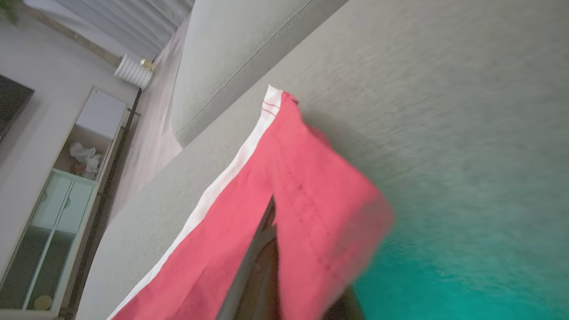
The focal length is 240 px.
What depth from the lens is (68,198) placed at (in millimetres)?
1811

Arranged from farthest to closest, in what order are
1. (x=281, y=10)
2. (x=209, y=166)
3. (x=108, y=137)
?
(x=108, y=137) > (x=281, y=10) > (x=209, y=166)

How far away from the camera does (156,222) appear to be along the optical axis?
0.922 feet

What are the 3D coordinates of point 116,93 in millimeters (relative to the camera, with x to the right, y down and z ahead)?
(-2055, -821, 2977)

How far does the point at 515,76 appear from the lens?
0.09 meters

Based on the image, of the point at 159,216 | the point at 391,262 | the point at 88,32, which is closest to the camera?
the point at 391,262

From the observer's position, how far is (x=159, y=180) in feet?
1.17

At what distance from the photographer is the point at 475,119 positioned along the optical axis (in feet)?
0.31

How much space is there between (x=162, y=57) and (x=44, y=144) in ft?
5.69

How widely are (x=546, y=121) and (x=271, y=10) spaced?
394mm

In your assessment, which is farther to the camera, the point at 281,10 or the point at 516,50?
the point at 281,10

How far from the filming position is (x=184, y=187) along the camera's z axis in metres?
0.27

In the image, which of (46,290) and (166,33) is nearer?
(46,290)

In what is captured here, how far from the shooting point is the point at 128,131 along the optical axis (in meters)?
2.78

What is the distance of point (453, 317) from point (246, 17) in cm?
47.7

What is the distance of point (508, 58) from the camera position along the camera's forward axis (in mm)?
96

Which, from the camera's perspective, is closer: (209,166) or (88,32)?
(209,166)

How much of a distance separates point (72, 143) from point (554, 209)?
297.4 centimetres

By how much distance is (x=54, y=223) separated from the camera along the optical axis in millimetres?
1664

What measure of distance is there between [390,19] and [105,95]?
3.02 meters

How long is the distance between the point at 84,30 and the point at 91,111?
153.9 cm

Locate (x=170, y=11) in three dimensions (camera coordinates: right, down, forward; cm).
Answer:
(-150.8, -196.4, 326.2)

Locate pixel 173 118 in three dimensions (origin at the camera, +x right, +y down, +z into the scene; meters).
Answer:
(-0.247, -0.092, 0.543)
